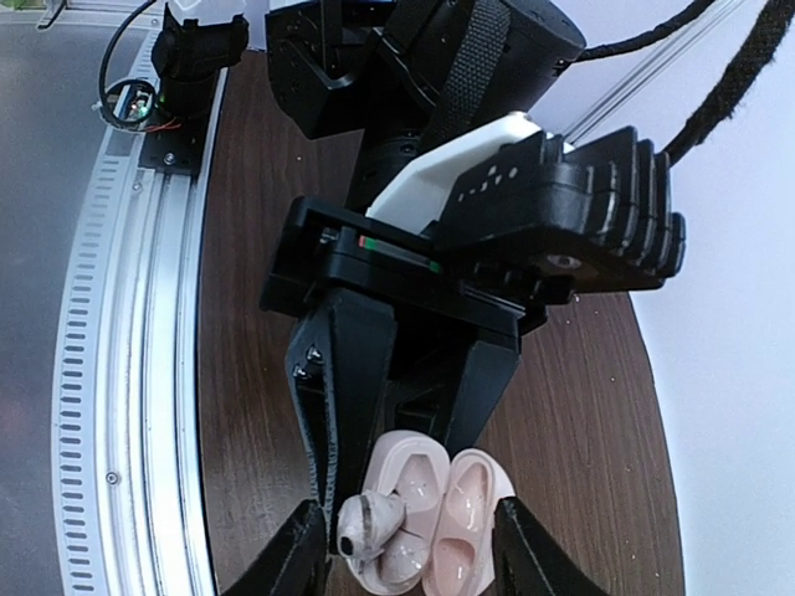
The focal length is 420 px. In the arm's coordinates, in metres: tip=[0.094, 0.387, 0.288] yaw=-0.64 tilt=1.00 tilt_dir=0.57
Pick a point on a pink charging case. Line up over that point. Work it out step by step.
Pink charging case: at (440, 549)
Spot straight below the gripper: (395, 519)
Offset right in the image ≈ 0.014 m
Offset up in the image ≈ -0.009 m
Image right, in the arm's axes = (cos(yaw), sin(yaw)) = (cos(-0.64), sin(-0.64)) = (0.802, -0.597)
Image up, in the arm's axes = (-sin(yaw), cos(yaw)) = (0.597, 0.802)
Move = offset right · image right + offset up · image up = 0.014 · (0.802, -0.597) + (-0.009) · (0.597, 0.802) = (0.006, -0.016) m
Goal = tip + move = (0.094, 0.387) + (0.006, -0.016) = (0.100, 0.371) m
Distance to move = √(0.006² + (-0.016)²) = 0.017 m
Lined up already (within 0.02 m)? 0.017 < 0.02, so yes
